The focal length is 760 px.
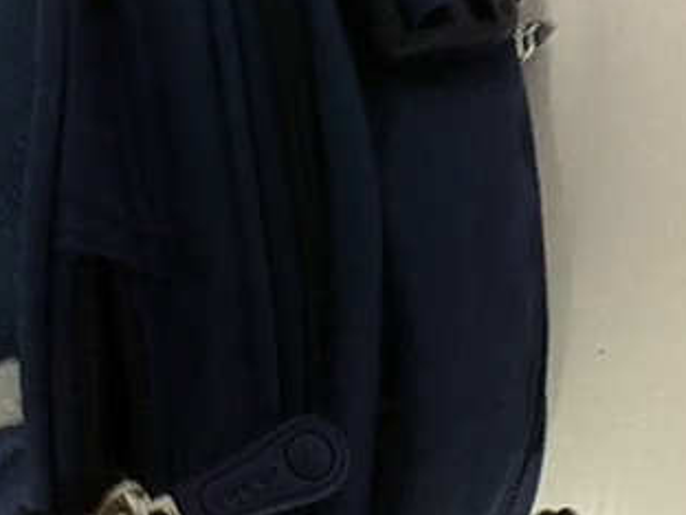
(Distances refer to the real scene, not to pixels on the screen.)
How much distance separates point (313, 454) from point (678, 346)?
0.14 meters

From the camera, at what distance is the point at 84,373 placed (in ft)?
0.36

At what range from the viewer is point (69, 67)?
0.382 feet

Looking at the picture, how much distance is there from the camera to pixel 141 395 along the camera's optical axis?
0.12 m

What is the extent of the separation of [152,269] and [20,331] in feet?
0.08

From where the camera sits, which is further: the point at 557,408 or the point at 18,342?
the point at 557,408

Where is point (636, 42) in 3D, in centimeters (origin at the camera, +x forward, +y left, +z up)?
(22.5, -9.5, 6.7)

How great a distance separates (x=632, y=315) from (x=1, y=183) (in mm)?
179

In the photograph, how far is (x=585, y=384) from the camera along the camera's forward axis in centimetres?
22.2

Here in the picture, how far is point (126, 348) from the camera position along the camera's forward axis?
117 mm

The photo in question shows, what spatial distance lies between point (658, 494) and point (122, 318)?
0.561 ft

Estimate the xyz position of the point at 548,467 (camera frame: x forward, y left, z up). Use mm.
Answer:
(223, -63, -66)

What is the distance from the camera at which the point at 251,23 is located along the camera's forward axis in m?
0.14

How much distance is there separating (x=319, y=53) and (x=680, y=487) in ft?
0.54

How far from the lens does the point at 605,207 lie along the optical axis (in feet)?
0.74

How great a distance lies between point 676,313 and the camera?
21.3 cm

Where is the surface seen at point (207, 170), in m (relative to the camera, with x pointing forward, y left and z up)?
(0.131, 0.024, 0.015)

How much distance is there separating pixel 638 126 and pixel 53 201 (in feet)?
0.59

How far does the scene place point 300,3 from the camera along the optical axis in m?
0.15

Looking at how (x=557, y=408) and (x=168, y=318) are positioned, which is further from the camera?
(x=557, y=408)
